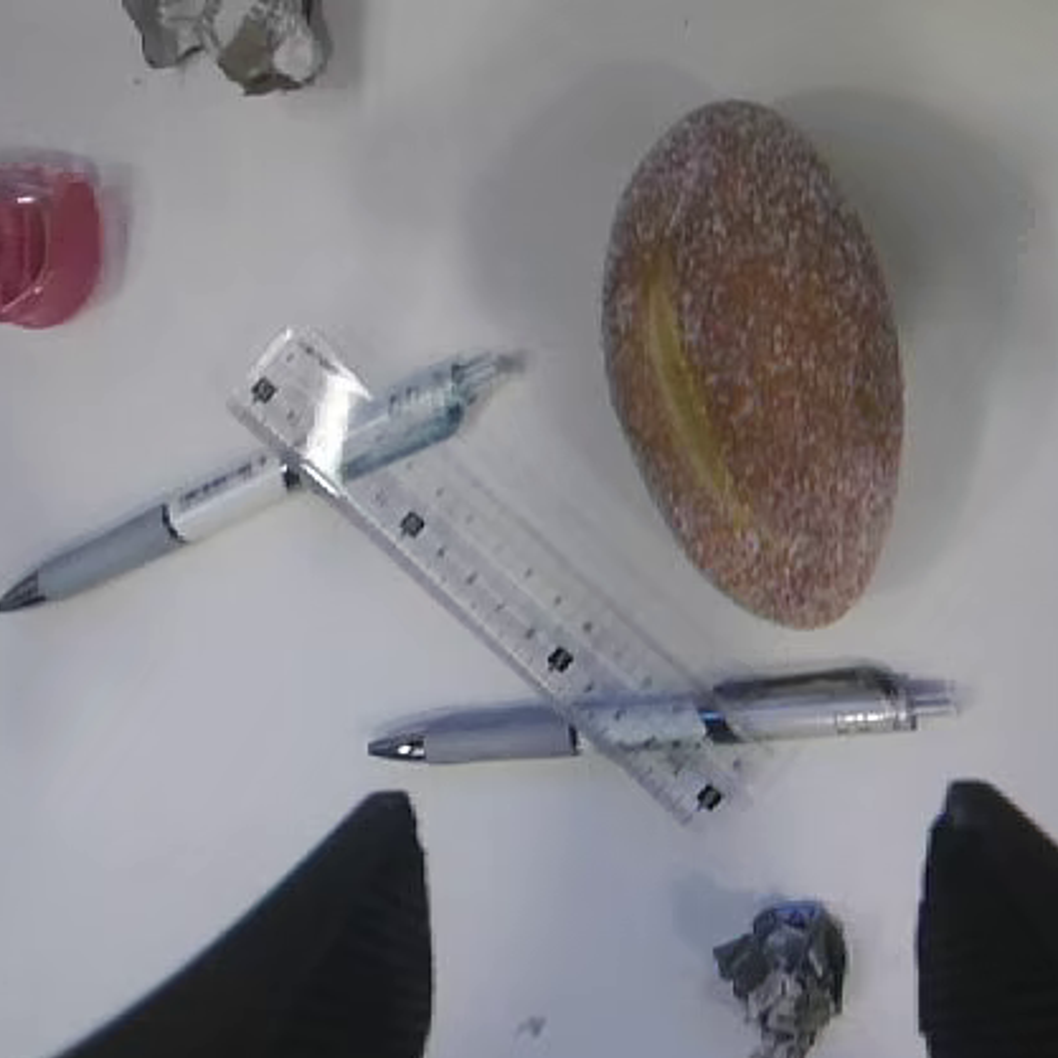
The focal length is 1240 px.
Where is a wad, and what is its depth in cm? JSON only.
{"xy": [785, 985], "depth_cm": 29.3}
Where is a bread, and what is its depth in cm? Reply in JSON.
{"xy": [752, 353], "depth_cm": 24.8}
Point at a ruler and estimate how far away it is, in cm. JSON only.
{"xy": [496, 574], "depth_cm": 31.0}
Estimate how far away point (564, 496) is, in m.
0.32
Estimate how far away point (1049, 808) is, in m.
0.31
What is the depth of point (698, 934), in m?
0.32
